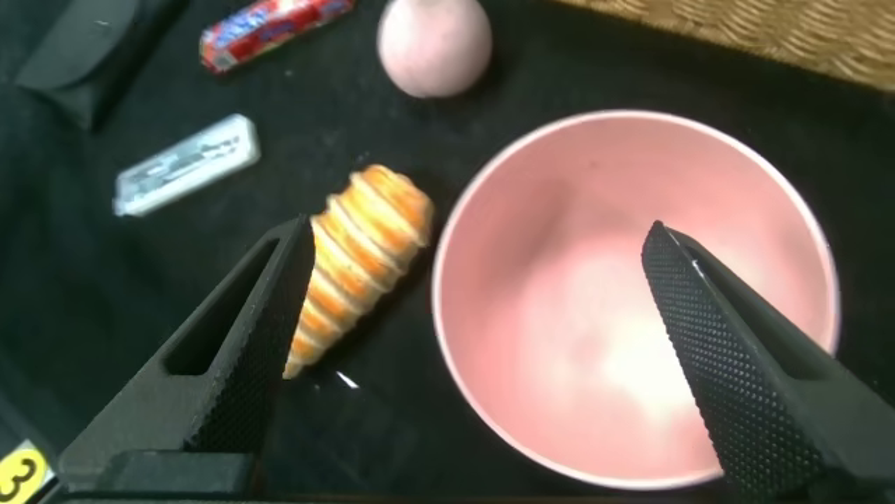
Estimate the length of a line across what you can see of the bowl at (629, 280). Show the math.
Real size: about 14.9 cm
Opposite edges: (498, 432), (757, 154)
Size in the image = sqrt((757 - 498)^2 + (432 - 154)^2) = 380 px
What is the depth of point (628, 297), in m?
0.241
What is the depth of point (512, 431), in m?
0.189
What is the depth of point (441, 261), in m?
0.206
